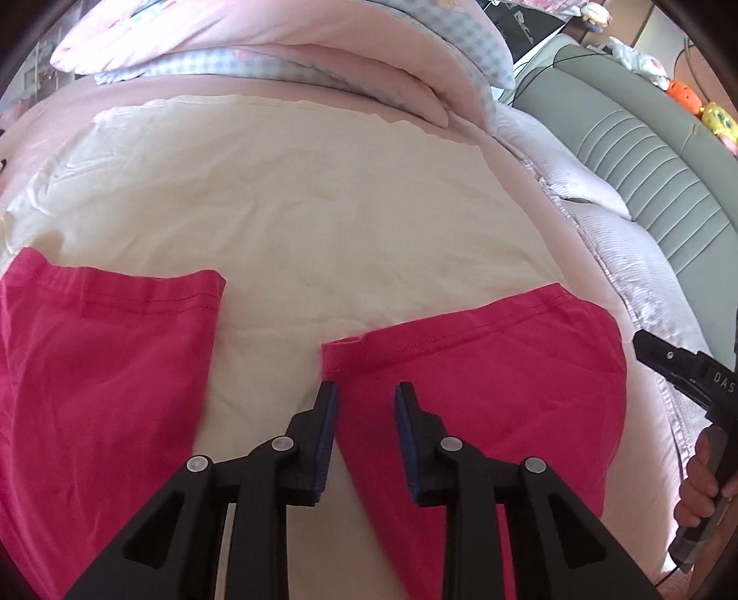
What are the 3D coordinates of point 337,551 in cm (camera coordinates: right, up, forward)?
(-1.1, -8.9, 8.1)

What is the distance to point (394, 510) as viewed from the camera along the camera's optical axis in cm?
9.3

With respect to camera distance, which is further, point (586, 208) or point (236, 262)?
point (586, 208)

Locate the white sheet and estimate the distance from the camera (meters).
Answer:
[295, 185], 0.184 meters

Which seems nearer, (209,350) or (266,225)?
(209,350)

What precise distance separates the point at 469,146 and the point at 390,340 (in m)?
0.390

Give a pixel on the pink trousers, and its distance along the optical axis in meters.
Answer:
(475,393), 0.131 meters

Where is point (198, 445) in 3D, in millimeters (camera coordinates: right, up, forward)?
(-64, -50, 88)

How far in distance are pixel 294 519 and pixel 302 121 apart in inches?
13.00

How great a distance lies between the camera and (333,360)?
0.122 meters

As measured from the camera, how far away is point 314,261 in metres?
0.152

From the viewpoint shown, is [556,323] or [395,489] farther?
[556,323]

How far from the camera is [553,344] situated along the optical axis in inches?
6.43

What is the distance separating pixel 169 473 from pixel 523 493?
0.376 feet

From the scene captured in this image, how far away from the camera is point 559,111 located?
64.8cm

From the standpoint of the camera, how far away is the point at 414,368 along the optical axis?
0.132 metres

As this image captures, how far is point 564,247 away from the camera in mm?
295

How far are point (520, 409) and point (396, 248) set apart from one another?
12.1 centimetres

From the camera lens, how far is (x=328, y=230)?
16.8 cm
